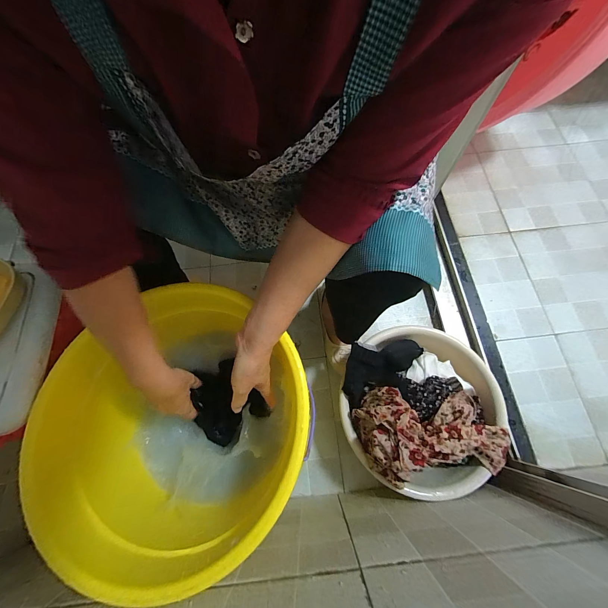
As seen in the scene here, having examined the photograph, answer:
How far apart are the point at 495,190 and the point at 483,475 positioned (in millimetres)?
806

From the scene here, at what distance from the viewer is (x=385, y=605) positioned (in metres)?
0.27

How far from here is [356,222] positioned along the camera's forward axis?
28.6 cm

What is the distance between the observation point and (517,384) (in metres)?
0.64

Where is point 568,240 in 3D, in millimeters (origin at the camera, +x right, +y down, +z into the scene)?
(769, -186, 795)

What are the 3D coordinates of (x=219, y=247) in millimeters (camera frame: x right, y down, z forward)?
(-140, -93, 452)

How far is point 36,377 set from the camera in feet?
1.25

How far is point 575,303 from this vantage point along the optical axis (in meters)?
0.71

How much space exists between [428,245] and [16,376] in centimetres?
55.4

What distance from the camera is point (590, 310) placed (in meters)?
0.72

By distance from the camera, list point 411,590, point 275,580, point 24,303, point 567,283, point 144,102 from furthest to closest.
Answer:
point 567,283 → point 24,303 → point 275,580 → point 411,590 → point 144,102

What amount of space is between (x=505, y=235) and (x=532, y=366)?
1.235 ft

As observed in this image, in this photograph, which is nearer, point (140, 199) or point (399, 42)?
point (399, 42)

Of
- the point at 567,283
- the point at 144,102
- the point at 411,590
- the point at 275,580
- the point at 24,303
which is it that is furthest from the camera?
the point at 567,283

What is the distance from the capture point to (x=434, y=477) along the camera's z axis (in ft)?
1.76

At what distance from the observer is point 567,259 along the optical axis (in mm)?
771

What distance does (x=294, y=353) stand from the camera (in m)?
0.38

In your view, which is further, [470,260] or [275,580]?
[470,260]

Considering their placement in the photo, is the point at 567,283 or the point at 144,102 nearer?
the point at 144,102

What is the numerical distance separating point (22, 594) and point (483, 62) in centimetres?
74.0

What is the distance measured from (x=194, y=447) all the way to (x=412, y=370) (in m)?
0.44

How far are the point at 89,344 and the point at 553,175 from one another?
1352 mm

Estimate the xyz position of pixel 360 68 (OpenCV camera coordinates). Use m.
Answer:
(0.036, -0.150, 0.174)
